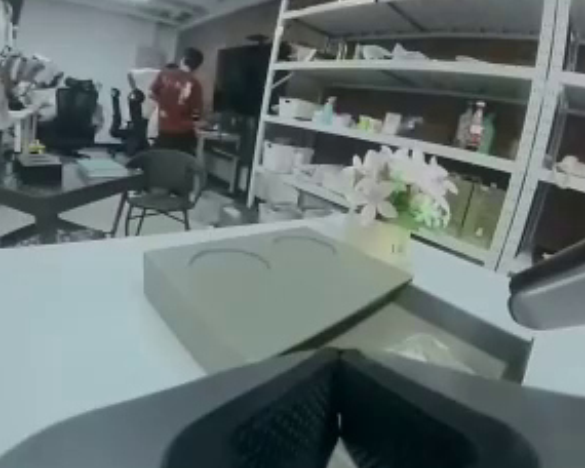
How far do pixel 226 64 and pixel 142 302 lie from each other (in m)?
3.406

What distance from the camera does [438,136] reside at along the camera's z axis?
4.666 feet

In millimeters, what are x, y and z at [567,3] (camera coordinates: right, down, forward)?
(1161, -977, 804)

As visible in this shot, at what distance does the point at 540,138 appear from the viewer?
102.2 centimetres

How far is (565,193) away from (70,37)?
22.487 ft

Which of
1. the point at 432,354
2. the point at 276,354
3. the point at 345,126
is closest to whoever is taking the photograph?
the point at 276,354

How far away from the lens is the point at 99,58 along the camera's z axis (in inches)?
182.67

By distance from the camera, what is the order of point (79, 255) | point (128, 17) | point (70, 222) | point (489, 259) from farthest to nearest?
point (128, 17) > point (70, 222) > point (489, 259) > point (79, 255)

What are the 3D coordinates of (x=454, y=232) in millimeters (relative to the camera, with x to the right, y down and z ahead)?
(794, 6, 1401)

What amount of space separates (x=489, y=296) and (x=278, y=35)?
251.2cm

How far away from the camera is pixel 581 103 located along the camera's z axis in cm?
110.7

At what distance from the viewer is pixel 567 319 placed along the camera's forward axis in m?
0.137

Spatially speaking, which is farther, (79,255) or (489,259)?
(489,259)

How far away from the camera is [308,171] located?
7.033ft

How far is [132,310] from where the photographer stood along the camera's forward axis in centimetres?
29.4

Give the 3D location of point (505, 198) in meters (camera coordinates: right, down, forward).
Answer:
(0.934, -0.144, 1.168)

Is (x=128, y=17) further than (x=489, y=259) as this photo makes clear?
Yes

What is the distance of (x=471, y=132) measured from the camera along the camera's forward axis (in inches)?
49.70

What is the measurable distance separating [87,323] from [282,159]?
212.4 centimetres

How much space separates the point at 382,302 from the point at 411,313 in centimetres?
5.1

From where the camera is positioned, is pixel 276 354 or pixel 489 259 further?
pixel 489 259

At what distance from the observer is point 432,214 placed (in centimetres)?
40.9

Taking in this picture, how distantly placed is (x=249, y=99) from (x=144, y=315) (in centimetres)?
302.4
